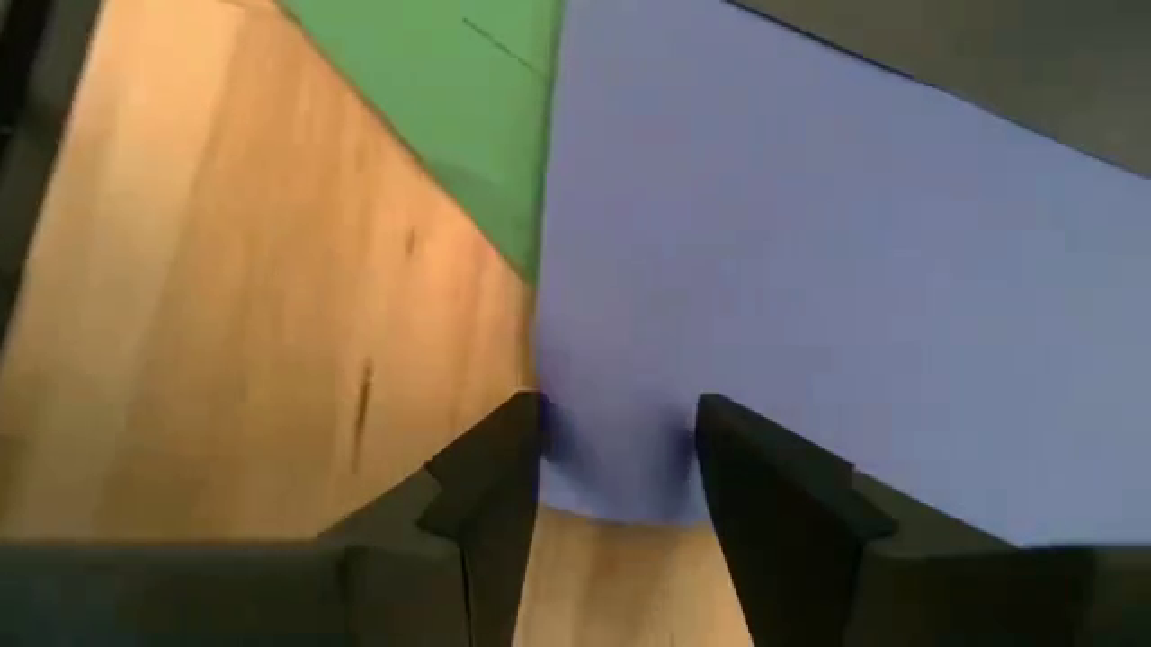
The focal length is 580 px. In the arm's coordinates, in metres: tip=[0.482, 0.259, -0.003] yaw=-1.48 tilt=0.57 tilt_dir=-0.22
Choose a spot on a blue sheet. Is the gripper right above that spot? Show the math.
Blue sheet: at (788, 159)
Where the gripper would land: (628, 424)
Error right in the picture ~ 0.039 m
Error up in the picture ~ 0.060 m
Picture right, in the arm's axes = (cos(yaw), sin(yaw)) = (cos(-1.48), sin(-1.48)) = (0.091, -0.996)
Picture up, in the arm's axes = (-sin(yaw), cos(yaw)) = (0.996, 0.091)
Move = error right * picture right + error up * picture up = 0.039 * (0.091, -0.996) + 0.060 * (0.996, 0.091) = (0.063, -0.033) m
New position = tip + move = (0.482, 0.259) + (0.063, -0.033) = (0.545, 0.226) m
Length of the move = sqrt(0.063**2 + (-0.033)**2) = 0.071 m
Lined up (within 0.02 m)? 0.071 >= 0.02, so no
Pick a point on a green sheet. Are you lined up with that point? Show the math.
Green sheet: at (445, 60)
Where the gripper would land: (628, 424)
Error right in the picture ~ -0.038 m
Error up in the picture ~ 0.070 m
Picture right, in the arm's axes = (cos(yaw), sin(yaw)) = (cos(-1.48), sin(-1.48)) = (0.091, -0.996)
Picture up, in the arm's axes = (-sin(yaw), cos(yaw)) = (0.996, 0.091)
Move = error right * picture right + error up * picture up = -0.038 * (0.091, -0.996) + 0.070 * (0.996, 0.091) = (0.066, 0.044) m
New position = tip + move = (0.482, 0.259) + (0.066, 0.044) = (0.548, 0.303) m
Length of the move = sqrt(0.066**2 + 0.044**2) = 0.079 m
Lined up (within 0.02 m)? 0.079 >= 0.02, so no
